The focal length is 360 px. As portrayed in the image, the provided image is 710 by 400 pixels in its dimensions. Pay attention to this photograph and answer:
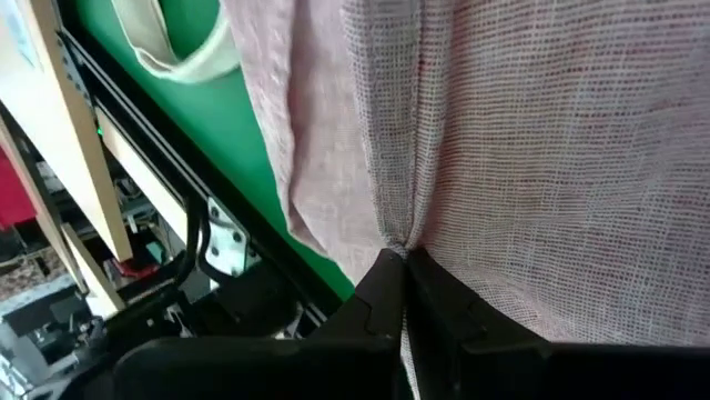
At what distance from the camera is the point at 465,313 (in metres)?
0.07

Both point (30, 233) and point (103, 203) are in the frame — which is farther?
point (30, 233)

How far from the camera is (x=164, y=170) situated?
1.160ft

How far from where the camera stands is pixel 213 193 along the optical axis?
0.940 ft

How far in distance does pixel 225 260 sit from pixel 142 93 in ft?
0.61

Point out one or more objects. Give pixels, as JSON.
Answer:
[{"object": "pink cloth", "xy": [402, 240]}]

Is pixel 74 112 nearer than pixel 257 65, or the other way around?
pixel 257 65

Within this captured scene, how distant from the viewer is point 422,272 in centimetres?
8.6

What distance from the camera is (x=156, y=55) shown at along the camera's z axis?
0.27m

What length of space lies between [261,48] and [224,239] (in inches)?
6.46

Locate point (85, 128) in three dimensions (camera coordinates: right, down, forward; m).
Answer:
(-0.399, -0.110, 0.521)

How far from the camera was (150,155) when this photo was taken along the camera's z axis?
36.5cm

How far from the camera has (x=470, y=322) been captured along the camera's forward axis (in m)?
0.06

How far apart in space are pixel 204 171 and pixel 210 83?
0.240 feet

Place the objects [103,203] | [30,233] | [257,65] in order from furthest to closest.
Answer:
[30,233] > [103,203] > [257,65]

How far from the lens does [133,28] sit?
25.7 centimetres

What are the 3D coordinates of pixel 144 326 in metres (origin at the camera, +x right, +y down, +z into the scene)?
(-0.114, 0.065, 0.189)

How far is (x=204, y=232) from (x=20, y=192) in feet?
9.89
